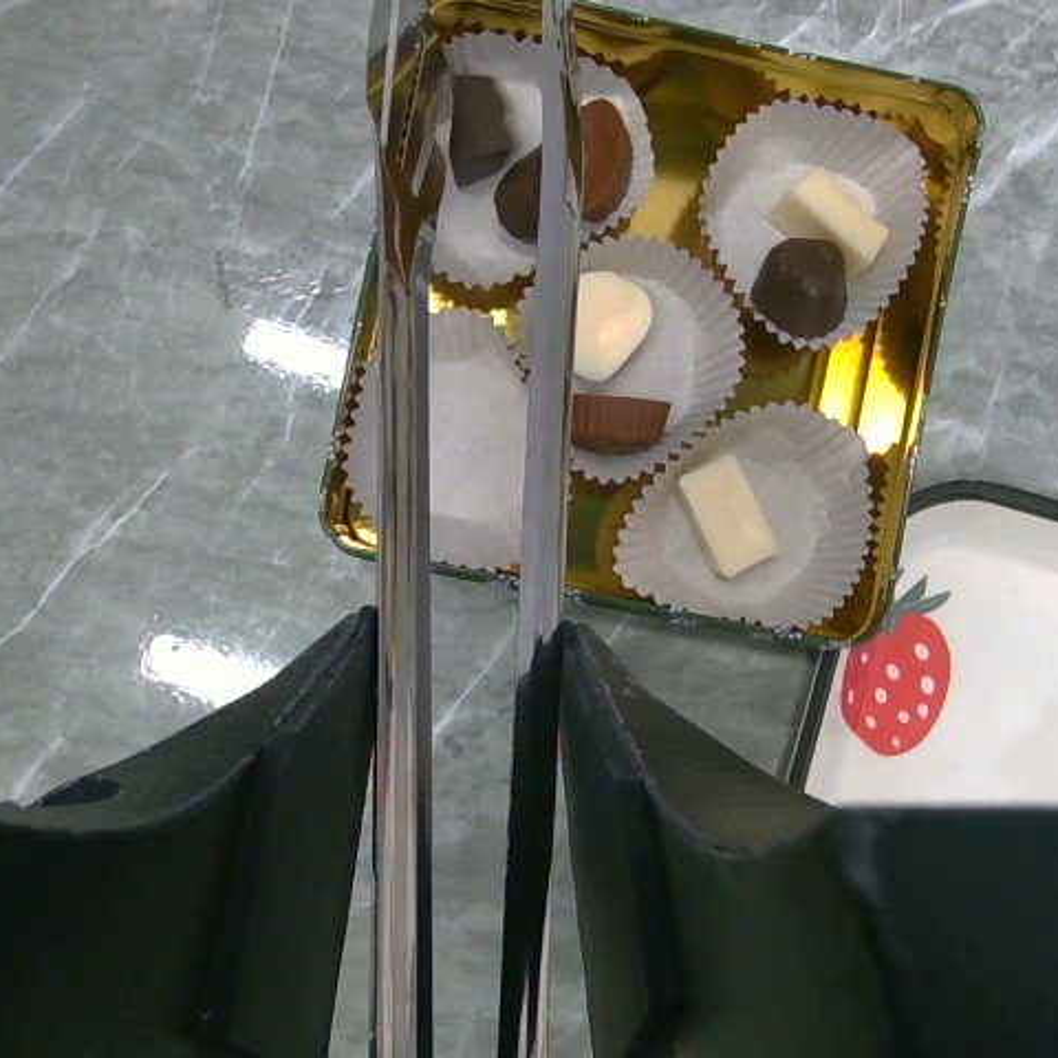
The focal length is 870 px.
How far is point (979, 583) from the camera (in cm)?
30.4
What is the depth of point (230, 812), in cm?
7.0
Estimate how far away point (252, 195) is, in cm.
29.6
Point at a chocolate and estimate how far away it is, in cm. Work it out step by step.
Location: (613, 325)
Edge pixels: (611, 376), (616, 275)
Size in the image = √((616 - 611)² + (376 - 275)²) = 101 px
Real size ≈ 3.3 cm
Distance = focal length × real size / size in the image = 870 × 3.3 / 101 = 28.4 cm
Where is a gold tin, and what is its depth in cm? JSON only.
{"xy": [893, 375], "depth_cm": 26.7}
